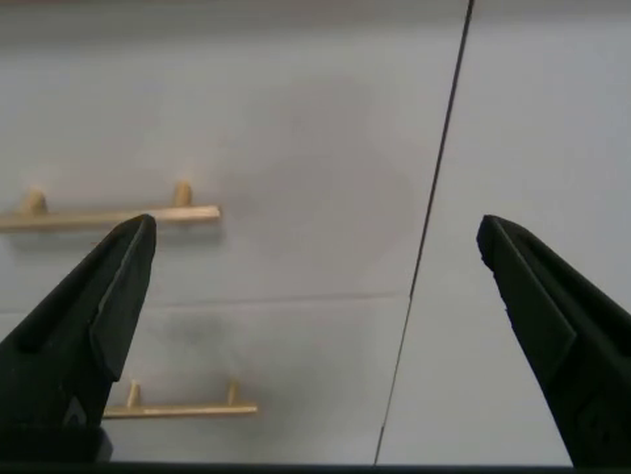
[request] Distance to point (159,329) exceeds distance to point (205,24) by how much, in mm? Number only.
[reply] 143
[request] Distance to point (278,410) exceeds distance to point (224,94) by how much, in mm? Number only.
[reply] 222
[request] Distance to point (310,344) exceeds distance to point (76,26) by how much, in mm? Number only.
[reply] 176
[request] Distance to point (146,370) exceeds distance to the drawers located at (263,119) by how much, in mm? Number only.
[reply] 147
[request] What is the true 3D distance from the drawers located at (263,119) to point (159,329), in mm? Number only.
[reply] 194
